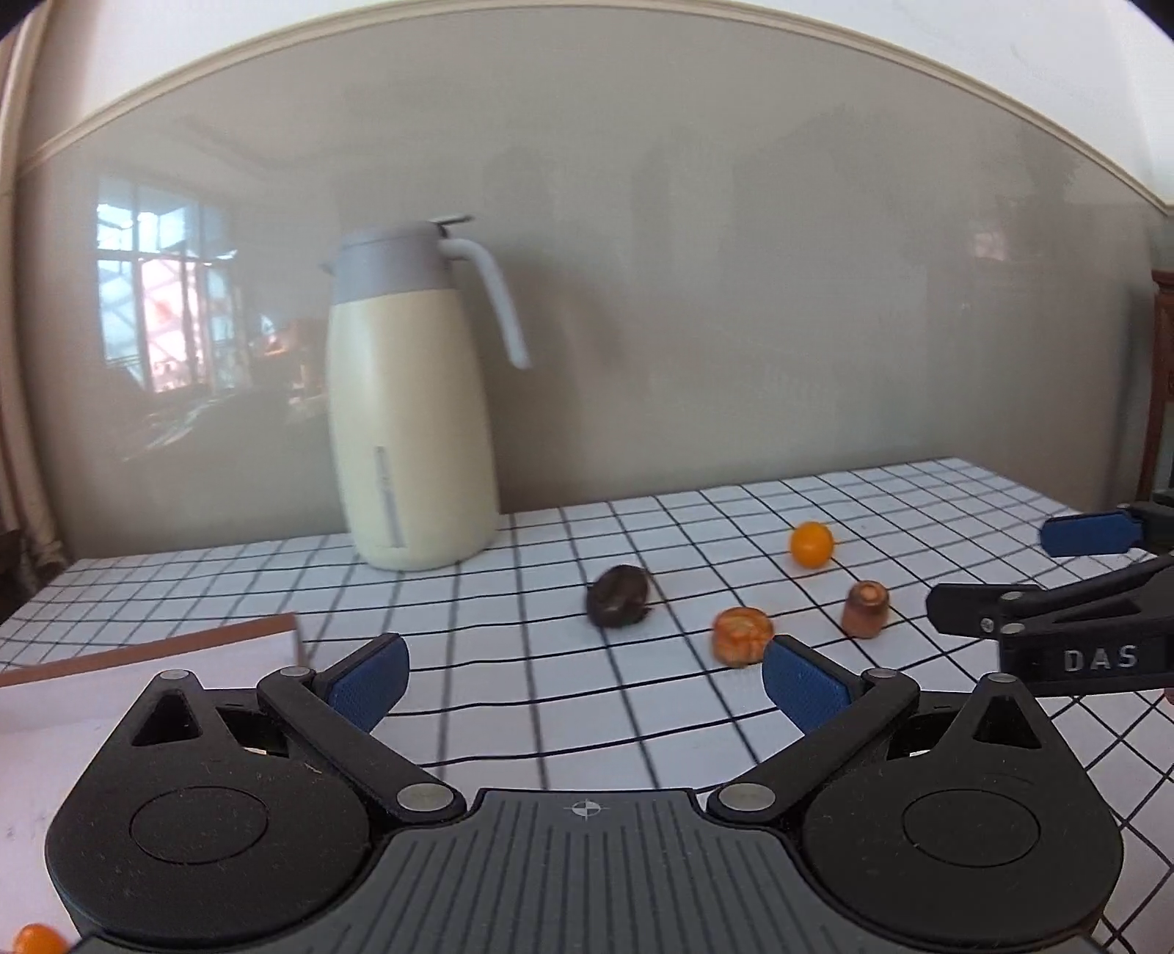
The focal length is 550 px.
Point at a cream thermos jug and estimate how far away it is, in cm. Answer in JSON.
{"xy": [412, 412], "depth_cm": 38.3}
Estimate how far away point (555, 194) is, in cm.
47.1
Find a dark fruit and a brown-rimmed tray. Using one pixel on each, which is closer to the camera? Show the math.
Dark fruit: at (618, 595), depth ≈ 32.6 cm
Brown-rimmed tray: at (184, 646), depth ≈ 24.6 cm
Comparison: 24.6 < 32.6
Closer: brown-rimmed tray
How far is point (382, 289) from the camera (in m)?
0.358
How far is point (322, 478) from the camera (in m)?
0.523
